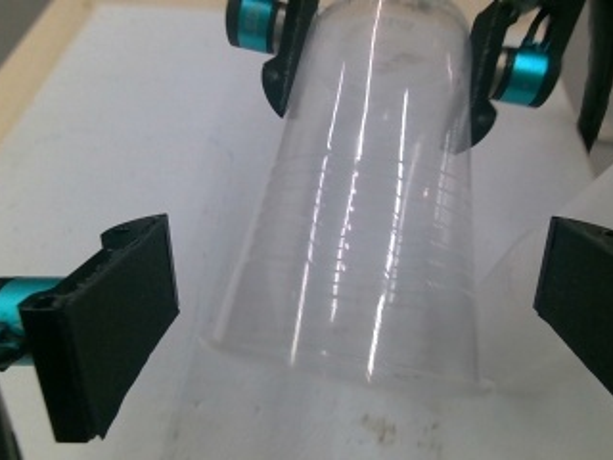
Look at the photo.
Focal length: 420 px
| less depth (the surface at (x=29, y=223) vs the surface at (x=251, y=29)) | surface at (x=251, y=29) |
| viewer distance to the surface at (x=98, y=104) (cm) | 38.6 |
| the surface at (x=531, y=338) camera distance (cm) | 20.1 |
